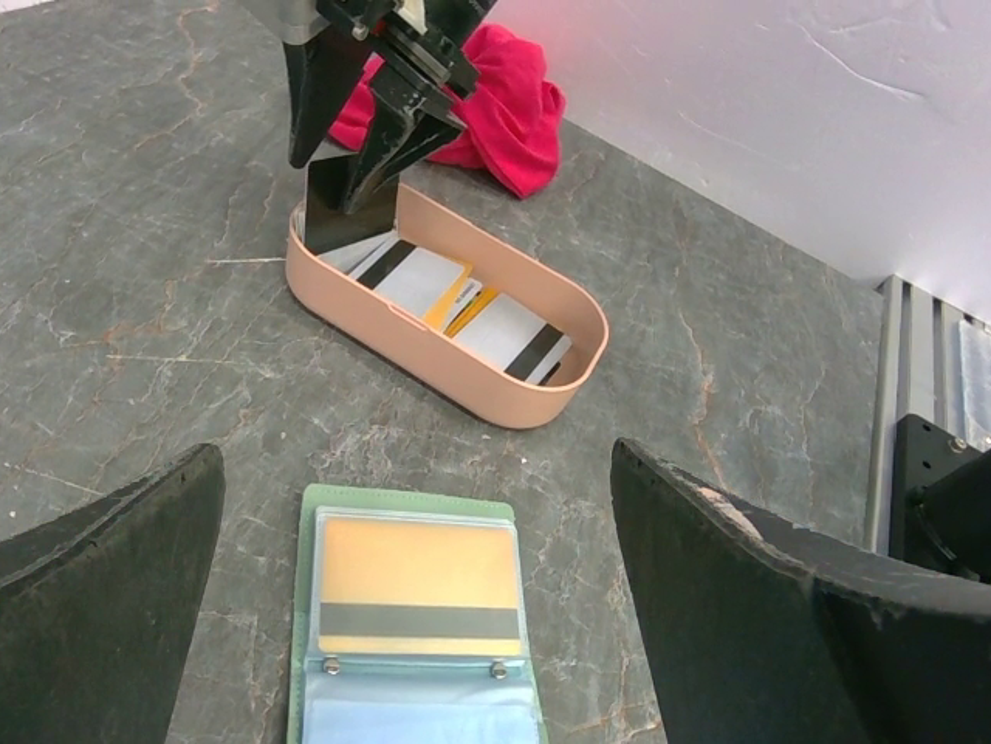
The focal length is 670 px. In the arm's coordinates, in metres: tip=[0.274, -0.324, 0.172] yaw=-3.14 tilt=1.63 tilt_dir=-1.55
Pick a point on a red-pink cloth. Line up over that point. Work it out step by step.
Red-pink cloth: at (511, 115)
Where the gripper would land: (329, 686)
Offset right in the picture ≈ 0.091 m
Offset up in the picture ≈ 0.386 m
Picture right, in the arm's axes = (cos(yaw), sin(yaw)) = (cos(-3.14), sin(-3.14)) = (-1.000, -0.002)
Picture up, in the arm's axes = (-sin(yaw), cos(yaw)) = (0.002, -1.000)
Move = offset right * picture right + offset up * picture up = 0.091 * (-1.000, -0.002) + 0.386 * (0.002, -1.000) = (-0.090, -0.386) m
Target = tip + move = (0.274, -0.324) + (-0.090, -0.386) = (0.184, -0.710) m
Length of the move = sqrt((-0.090)^2 + (-0.386)^2) = 0.396 m
Lined up to begin with (within 0.02 m)? 0.396 >= 0.02, so no
